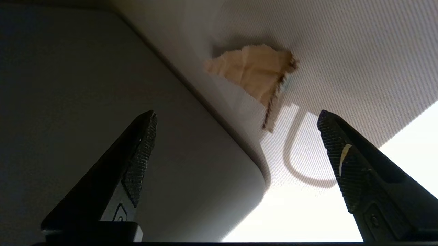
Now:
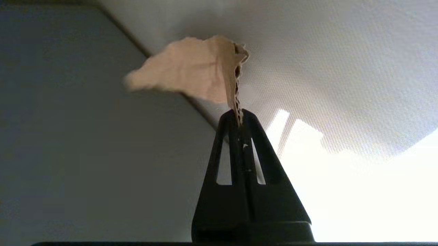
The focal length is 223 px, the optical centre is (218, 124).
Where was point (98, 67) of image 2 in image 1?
[119, 65]
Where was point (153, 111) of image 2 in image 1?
[167, 106]
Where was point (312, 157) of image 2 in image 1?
[310, 149]
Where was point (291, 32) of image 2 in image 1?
[296, 42]
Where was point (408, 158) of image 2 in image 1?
[390, 147]
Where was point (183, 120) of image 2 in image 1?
[194, 116]
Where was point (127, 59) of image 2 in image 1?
[143, 60]
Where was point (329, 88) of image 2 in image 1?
[327, 88]
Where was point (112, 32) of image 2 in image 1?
[130, 36]
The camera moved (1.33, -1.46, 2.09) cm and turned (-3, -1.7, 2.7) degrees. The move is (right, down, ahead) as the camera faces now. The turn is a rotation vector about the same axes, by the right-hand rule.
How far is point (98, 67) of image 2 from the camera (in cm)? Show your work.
Same point in image 1: (119, 65)
Lens distortion: small
Without the rotation = (119, 65) rotated by (3, 1.7, -2.7) degrees = (122, 58)
Shift in x = 122 − 98 = 24 px
Pixels from centre = 122 − 218 = -96 px
Depth = (focal length × move right − pixels from centre × move ahead) ÷ shift = (223 × 1.33 − (-96) × 2.09) ÷ 24 = (296.59 − (-200.64)) ÷ 24 = 497.23 ÷ 24 = 20.7 cm
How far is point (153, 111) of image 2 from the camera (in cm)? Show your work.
Same point in image 1: (167, 106)
Lens distortion: small
Without the rotation = (167, 106) rotated by (3, 1.7, -2.7) degrees = (173, 97)
Shift in x = 173 − 153 = 20 px
Pixels from centre = 173 − 218 = -45 px
Depth = (focal length × move right − pixels from centre × move ahead) ÷ shift = (223 × 1.33 − (-45) × 2.09) ÷ 20 = (296.59 − (-94.05)) ÷ 20 = 390.64 ÷ 20 = 19.5 cm
